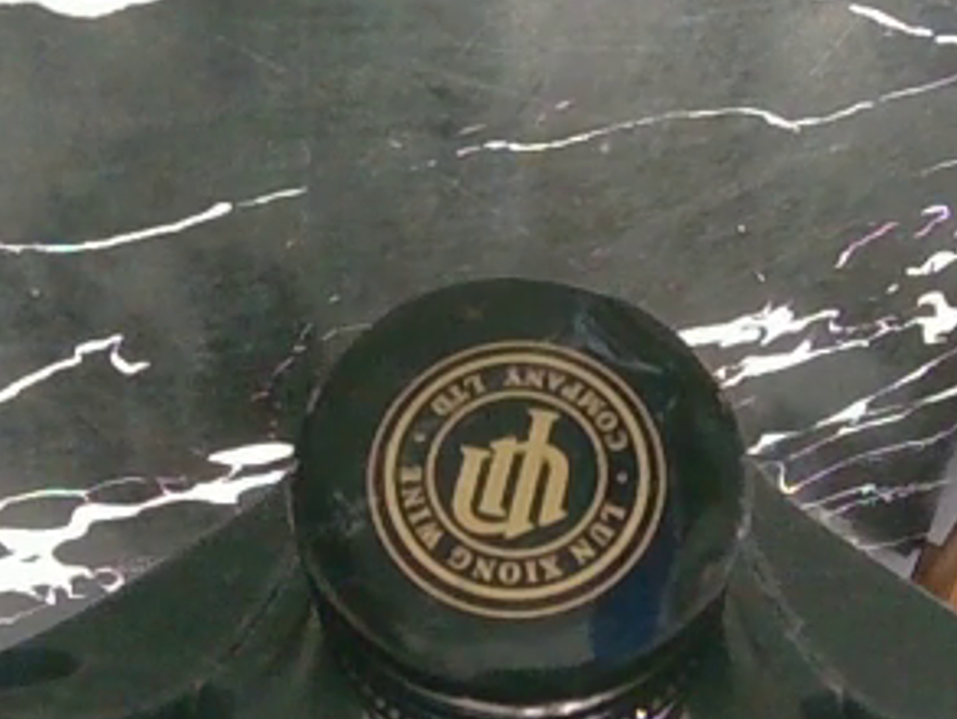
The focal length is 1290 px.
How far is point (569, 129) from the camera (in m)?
0.19
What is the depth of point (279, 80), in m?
0.16
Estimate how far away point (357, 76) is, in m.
0.17
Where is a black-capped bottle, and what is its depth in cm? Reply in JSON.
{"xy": [517, 498], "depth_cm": 9.0}
